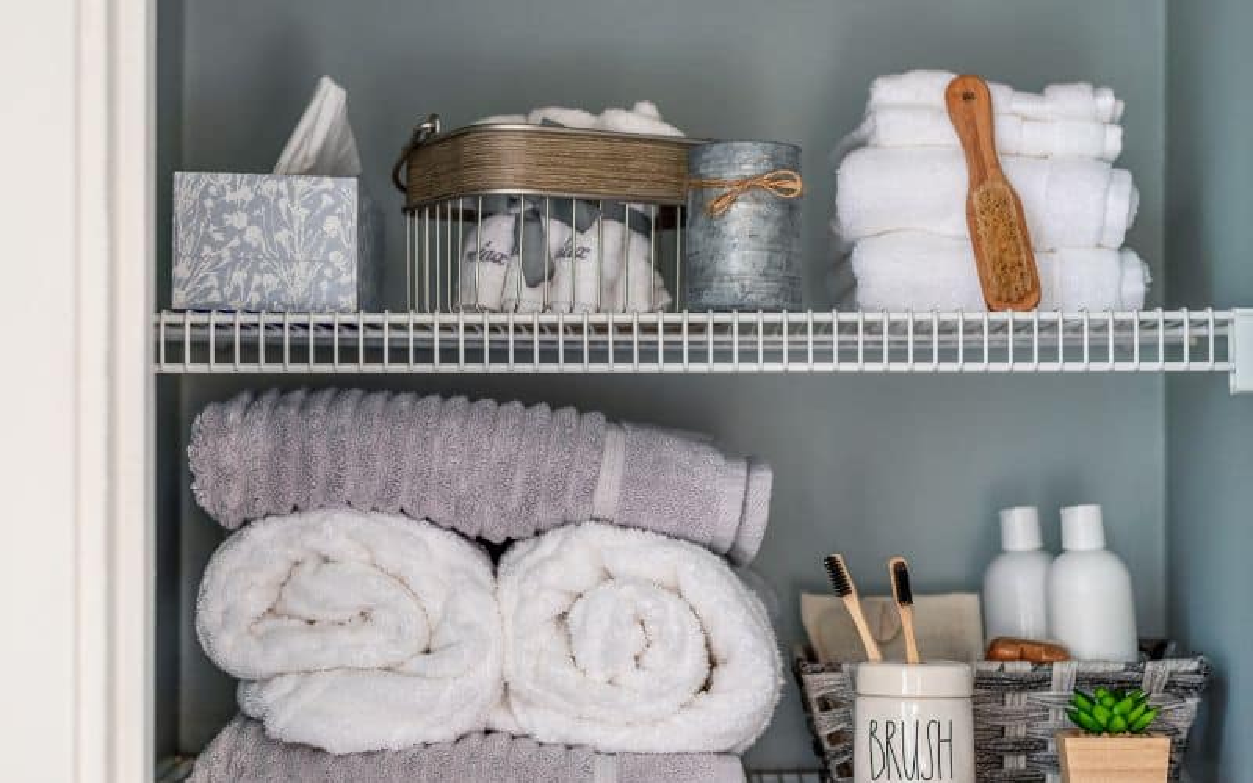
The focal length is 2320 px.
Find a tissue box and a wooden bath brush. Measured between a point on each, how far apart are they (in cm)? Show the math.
Tissue box: at (274, 243), depth ≈ 204.9 cm
Wooden bath brush: at (992, 204), depth ≈ 209.6 cm
Offset in the image plane ≈ 64.1 cm
Depth offset = 209.6 - 204.9 = 4.7 cm
Total distance = √(offset in the image plane² + depth offset²) = √(64.1² + 4.7²) = 64.3 cm
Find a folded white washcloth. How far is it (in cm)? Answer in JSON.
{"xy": [959, 276], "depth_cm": 211.0}
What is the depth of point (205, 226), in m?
2.05
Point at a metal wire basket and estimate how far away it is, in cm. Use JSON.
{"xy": [542, 218], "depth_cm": 212.3}
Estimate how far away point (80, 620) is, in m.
1.79
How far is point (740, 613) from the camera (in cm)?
205.2
